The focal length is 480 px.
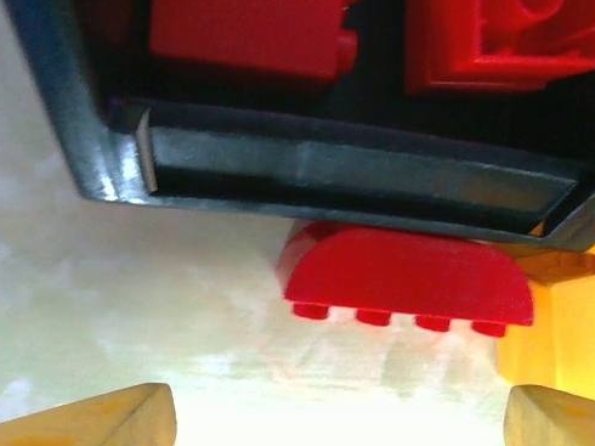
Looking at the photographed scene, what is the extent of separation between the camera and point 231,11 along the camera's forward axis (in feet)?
0.32

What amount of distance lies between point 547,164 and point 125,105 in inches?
3.30

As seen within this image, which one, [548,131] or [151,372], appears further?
[151,372]

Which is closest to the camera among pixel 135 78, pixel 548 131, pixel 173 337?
pixel 135 78

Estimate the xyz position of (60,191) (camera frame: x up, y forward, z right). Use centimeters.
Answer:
(0.8, 13.1, -6.3)

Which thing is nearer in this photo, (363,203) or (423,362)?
(363,203)

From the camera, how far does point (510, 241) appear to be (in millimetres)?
111

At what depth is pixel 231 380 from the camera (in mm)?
141

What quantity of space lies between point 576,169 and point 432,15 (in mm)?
46

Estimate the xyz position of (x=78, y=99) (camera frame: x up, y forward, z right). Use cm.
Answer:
(2.0, 8.0, -3.6)

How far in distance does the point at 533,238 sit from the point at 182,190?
81mm

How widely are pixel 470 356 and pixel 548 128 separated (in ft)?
0.24

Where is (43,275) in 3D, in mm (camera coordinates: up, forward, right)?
(-14, 133, -68)

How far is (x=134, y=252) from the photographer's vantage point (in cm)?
13.5

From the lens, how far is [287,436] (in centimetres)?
14.4

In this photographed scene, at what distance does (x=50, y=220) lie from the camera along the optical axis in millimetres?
132

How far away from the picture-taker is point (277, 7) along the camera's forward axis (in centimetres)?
10.0

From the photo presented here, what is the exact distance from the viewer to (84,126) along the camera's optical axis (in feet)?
0.28

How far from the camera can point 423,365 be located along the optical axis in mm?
147

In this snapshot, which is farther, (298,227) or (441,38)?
(298,227)

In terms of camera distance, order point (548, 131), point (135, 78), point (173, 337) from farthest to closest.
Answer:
point (173, 337) → point (548, 131) → point (135, 78)

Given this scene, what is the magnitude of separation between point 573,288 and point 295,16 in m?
0.09
